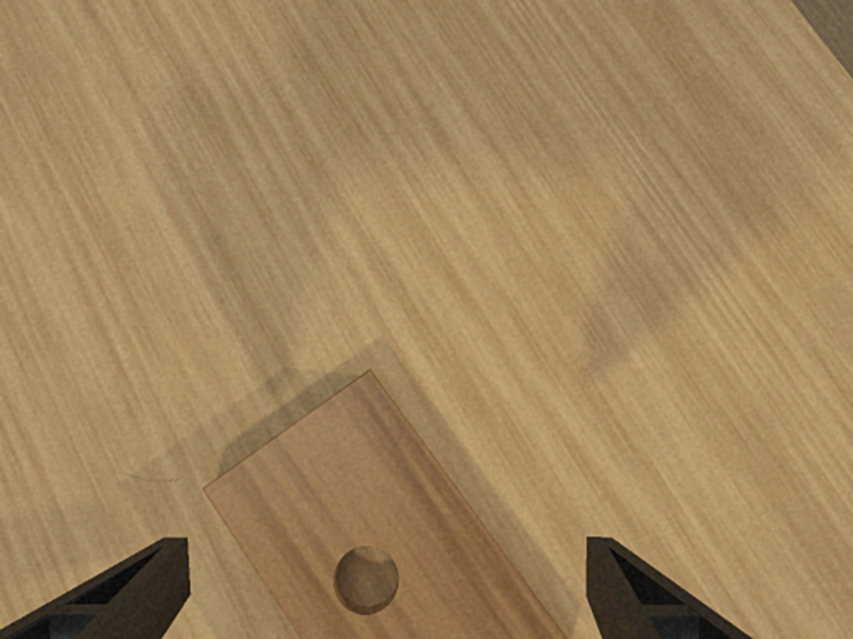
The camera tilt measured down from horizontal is 76 deg.
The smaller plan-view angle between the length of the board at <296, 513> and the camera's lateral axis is 53 deg.
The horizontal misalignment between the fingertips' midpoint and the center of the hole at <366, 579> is 0.8 centimetres.
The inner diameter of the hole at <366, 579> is 1.5 centimetres.
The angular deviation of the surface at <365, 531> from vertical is 90 deg.
